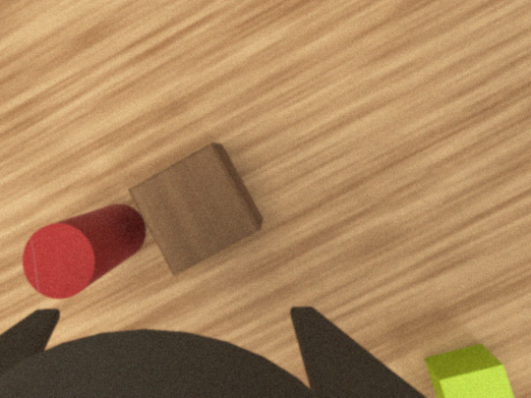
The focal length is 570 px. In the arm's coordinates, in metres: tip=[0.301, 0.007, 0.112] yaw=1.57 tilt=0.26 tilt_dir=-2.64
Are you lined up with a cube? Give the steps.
Cube: at (197, 207)
Going straight down, the gripper lands at: (223, 240)
Offset right in the picture ≈ -0.007 m
Offset up in the picture ≈ 0.021 m
Picture right, in the arm's axes = (cos(yaw), sin(yaw)) = (cos(1.57), sin(1.57)) = (0.001, 1.000)
Picture up, in the arm's axes = (-sin(yaw), cos(yaw)) = (-1.000, 0.001)
Move = offset right * picture right + offset up * picture up = -0.007 * (0.001, 1.000) + 0.021 * (-1.000, 0.001) = (-0.021, -0.007) m
Goal = tip + move = (0.301, 0.007) + (-0.021, -0.007) = (0.280, 0.000) m
Distance to move = sqrt((-0.021)^2 + (-0.007)^2) = 0.022 m
Lined up (within 0.02 m)? 0.022 >= 0.02, so no
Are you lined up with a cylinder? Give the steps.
Cylinder: at (82, 250)
Going straight down, the gripper lands at: (223, 240)
Offset right in the picture ≈ -0.046 m
Offset up in the picture ≈ 0.009 m
Picture right, in the arm's axes = (cos(yaw), sin(yaw)) = (cos(1.57), sin(1.57)) = (0.001, 1.000)
Picture up, in the arm's axes = (-sin(yaw), cos(yaw)) = (-1.000, 0.001)
Move = offset right * picture right + offset up * picture up = -0.046 * (0.001, 1.000) + 0.009 * (-1.000, 0.001) = (-0.009, -0.046) m
Goal = tip + move = (0.301, 0.007) + (-0.009, -0.046) = (0.292, -0.039) m
Distance to move = sqrt((-0.009)^2 + (-0.046)^2) = 0.047 m
Lined up (within 0.02 m)? 0.047 >= 0.02, so no
